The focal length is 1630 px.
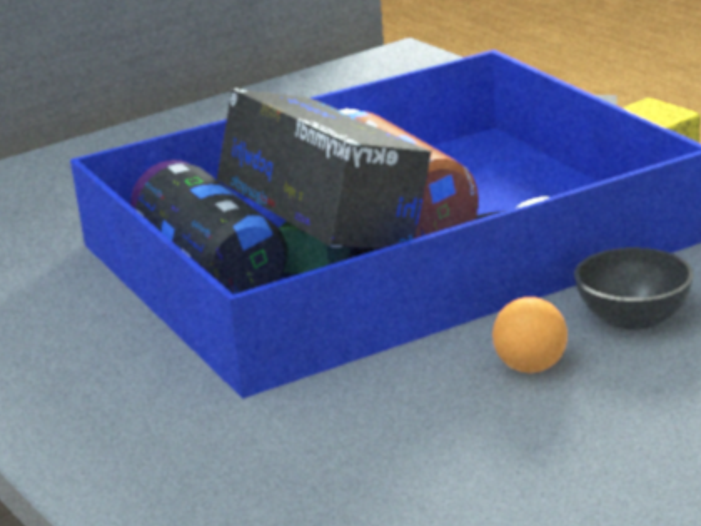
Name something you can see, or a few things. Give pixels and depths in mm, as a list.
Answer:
- box (322, 169): 1124 mm
- ball (529, 334): 1057 mm
- jar (211, 226): 1175 mm

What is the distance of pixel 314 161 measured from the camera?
1.13 meters

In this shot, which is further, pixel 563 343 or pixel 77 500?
pixel 563 343

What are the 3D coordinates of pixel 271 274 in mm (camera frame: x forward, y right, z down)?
(1196, -58, 9)

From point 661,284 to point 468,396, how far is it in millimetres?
186

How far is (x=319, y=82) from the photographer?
1635mm

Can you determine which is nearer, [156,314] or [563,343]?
[563,343]

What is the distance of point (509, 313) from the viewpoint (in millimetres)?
1069

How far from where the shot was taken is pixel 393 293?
3.660 feet

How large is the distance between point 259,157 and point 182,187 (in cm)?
6.8

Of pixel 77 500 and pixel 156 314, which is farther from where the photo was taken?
pixel 156 314

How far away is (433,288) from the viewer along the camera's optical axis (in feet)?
3.71

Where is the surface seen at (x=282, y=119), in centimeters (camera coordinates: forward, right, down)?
(117.7, -4.9, -10.3)

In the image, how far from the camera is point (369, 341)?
1.12 m

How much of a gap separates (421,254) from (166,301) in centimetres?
19.4

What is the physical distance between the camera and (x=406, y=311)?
1127 mm

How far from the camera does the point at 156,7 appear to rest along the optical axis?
64.09 inches

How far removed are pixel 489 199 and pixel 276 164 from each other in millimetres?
231
